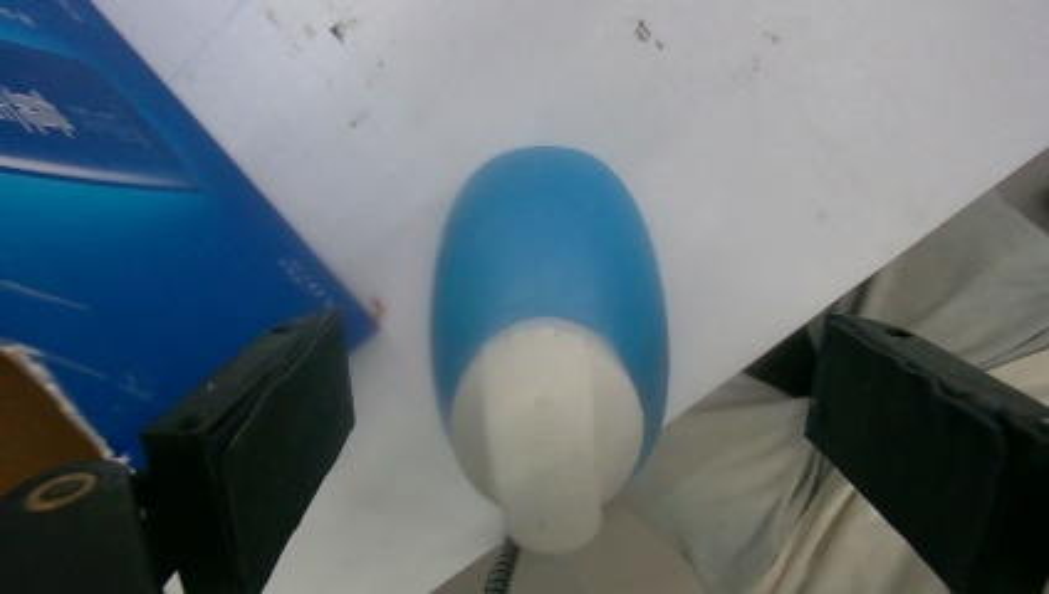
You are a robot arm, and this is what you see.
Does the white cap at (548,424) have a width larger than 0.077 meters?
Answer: No.
